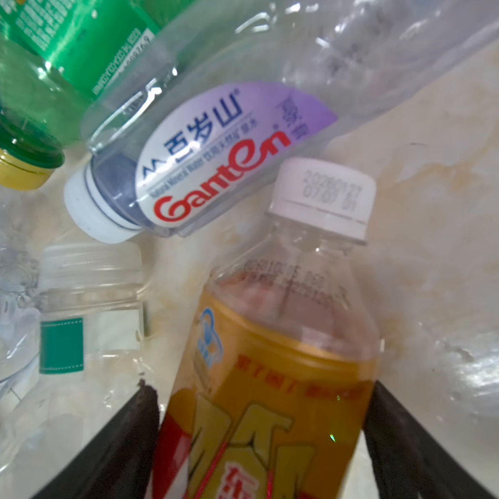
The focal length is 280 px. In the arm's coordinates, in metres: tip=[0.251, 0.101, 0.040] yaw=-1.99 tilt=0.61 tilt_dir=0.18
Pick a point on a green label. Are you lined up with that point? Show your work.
Green label: pixel (60, 333)
Spot straight below the gripper: (255, 397)
Error right in the image ≈ -0.078 m
Error up in the image ≈ 0.016 m
Image right, in the arm's axes = (cos(yaw), sin(yaw)) = (cos(-1.99), sin(-1.99)) = (-0.407, -0.913)
Image up, in the arm's axes = (-sin(yaw), cos(yaw)) = (0.913, -0.407)
Move = error right × image right + error up × image up = -0.078 × (-0.407, -0.913) + 0.016 × (0.913, -0.407) = (0.046, 0.065) m
Goal = tip + move = (0.251, 0.101) + (0.046, 0.065) = (0.297, 0.166) m
Distance to move = √(0.046² + 0.065²) = 0.080 m
Lined up (within 0.02 m)? 0.080 ≥ 0.02, so no
